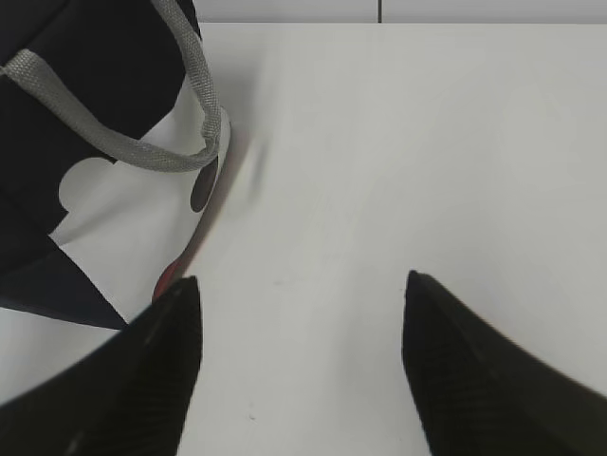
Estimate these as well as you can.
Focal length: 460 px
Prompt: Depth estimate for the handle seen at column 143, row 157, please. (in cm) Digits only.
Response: 31

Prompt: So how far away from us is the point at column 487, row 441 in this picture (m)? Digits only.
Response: 0.07

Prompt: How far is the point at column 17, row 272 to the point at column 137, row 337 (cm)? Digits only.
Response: 27

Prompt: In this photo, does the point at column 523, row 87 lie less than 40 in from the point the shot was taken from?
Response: yes

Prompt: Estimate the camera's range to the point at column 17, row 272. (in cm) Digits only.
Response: 30

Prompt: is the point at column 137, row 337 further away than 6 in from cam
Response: no

